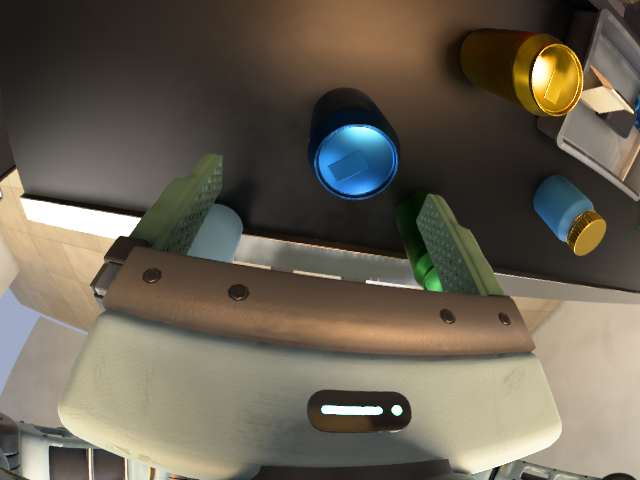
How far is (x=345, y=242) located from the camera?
1.247ft

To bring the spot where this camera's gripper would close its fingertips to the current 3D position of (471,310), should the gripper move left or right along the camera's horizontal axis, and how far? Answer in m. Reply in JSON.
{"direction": "right", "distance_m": 0.037}

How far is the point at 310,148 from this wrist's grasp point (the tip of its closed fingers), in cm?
5.1

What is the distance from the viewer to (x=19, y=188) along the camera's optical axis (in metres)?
1.254

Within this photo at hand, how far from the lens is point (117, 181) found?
315mm

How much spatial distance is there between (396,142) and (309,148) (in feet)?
0.193

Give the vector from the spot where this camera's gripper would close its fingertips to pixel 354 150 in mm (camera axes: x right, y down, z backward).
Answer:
(19, -30, -28)

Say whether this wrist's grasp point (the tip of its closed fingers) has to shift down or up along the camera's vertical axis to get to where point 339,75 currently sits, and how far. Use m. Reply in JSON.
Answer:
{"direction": "up", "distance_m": 0.131}

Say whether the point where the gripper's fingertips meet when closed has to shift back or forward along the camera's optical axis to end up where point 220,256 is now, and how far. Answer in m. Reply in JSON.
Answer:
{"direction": "forward", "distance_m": 0.137}

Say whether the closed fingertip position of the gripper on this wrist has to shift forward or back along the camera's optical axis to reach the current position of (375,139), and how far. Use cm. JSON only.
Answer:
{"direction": "forward", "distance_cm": 2.3}

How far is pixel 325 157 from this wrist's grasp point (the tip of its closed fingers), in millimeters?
41

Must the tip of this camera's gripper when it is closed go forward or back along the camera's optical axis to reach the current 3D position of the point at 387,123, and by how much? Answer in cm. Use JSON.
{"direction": "forward", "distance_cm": 2.6}

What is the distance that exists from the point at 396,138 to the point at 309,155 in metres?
0.060

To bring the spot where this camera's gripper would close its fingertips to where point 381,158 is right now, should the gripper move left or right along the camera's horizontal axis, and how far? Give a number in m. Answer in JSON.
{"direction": "right", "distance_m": 0.037}

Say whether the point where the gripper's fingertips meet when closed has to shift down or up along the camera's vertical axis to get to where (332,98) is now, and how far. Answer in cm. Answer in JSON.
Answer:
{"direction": "up", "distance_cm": 8.7}

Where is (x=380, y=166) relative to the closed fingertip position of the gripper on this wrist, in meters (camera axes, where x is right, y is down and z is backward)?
(0.037, -0.022, -0.035)

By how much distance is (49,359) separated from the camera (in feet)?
6.752

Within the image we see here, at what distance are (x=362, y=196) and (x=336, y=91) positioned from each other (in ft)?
0.350

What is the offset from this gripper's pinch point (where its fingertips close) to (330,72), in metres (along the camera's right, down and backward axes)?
(0.007, -0.133, -0.095)

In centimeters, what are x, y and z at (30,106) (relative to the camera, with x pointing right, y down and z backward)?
(-40.7, -18.8, -22.6)
